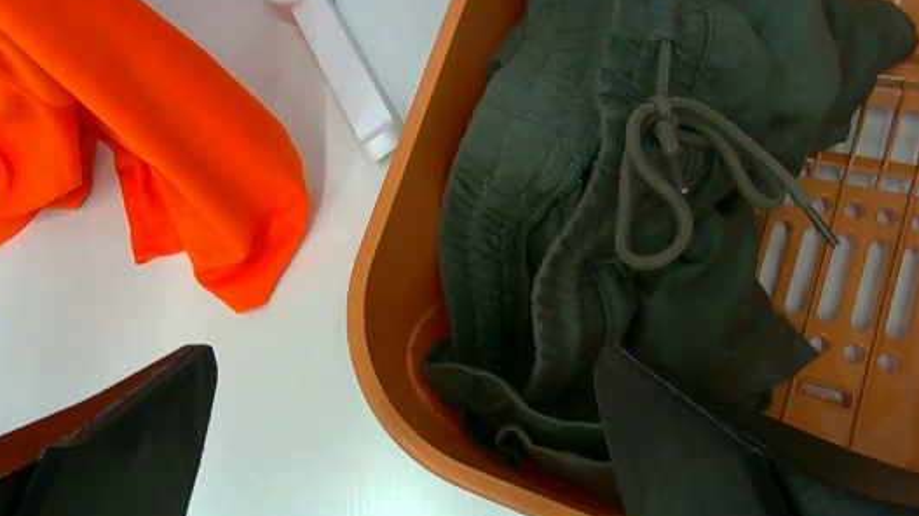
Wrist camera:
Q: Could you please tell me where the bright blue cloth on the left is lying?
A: The cloth on the left is actually orange, and it is lying on the white surface outside the basket.
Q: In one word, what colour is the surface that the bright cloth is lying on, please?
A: White
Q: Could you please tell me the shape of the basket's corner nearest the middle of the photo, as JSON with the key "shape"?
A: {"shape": "rounded"}
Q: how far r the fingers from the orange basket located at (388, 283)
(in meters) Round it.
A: Around 0.15 meters.
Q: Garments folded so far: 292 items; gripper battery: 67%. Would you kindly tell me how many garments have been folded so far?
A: So far, 292 items have been folded.
